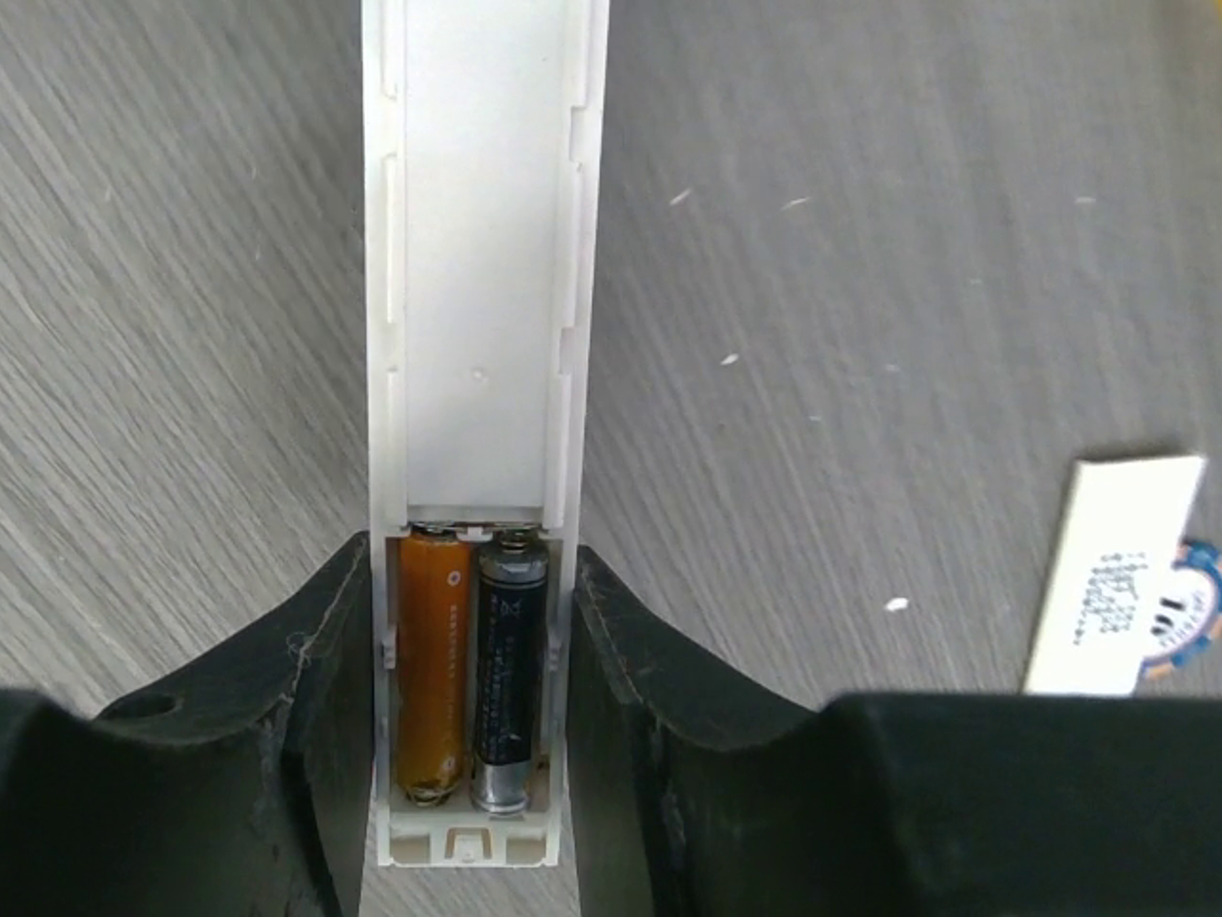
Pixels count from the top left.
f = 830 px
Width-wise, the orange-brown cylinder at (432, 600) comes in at 1.0 centimeters.
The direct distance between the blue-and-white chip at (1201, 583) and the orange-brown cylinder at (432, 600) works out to 20.9 centimeters.
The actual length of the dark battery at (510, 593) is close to 4.5 centimeters.
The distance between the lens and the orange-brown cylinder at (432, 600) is 11.8 centimeters.
